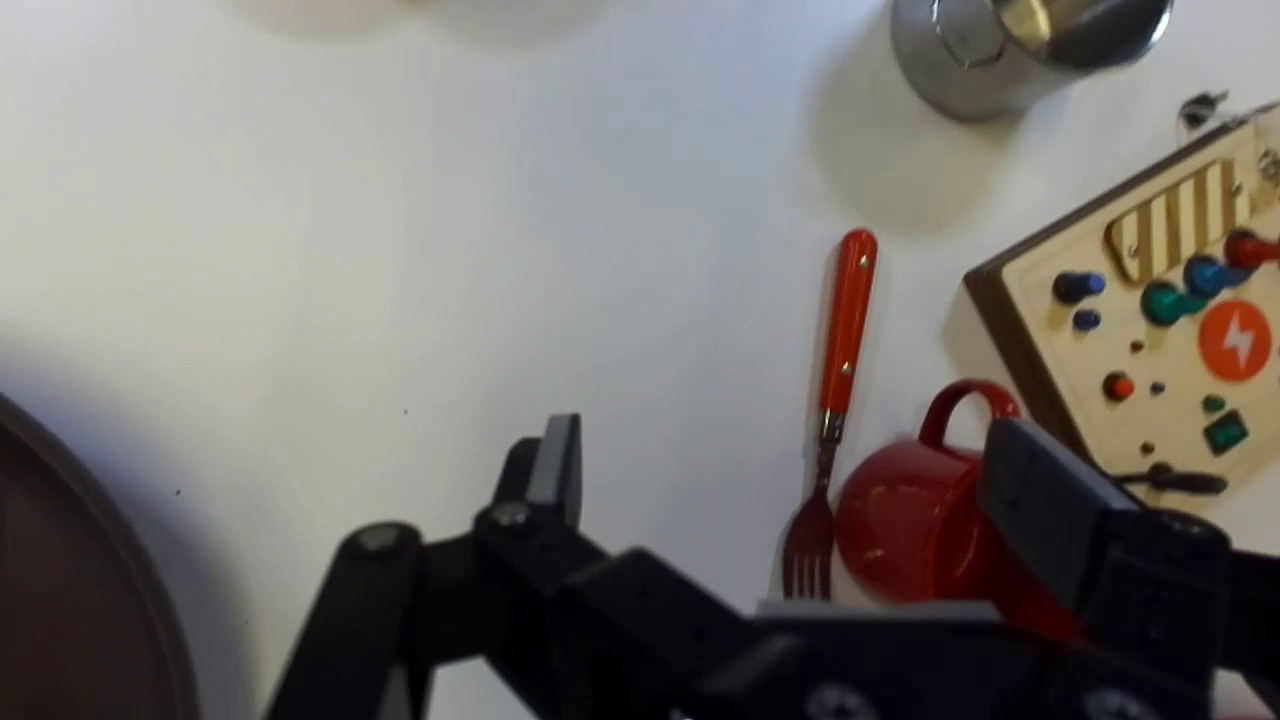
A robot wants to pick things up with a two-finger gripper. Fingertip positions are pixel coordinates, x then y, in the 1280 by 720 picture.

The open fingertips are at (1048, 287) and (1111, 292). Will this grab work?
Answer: No

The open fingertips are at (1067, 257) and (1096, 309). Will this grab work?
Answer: Yes

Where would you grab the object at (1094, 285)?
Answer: [[1039, 329], [1114, 244]]

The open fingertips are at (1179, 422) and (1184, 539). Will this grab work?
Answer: Yes

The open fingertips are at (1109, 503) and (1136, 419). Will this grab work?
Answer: No

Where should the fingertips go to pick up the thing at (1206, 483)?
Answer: [[1172, 448], [1176, 514]]

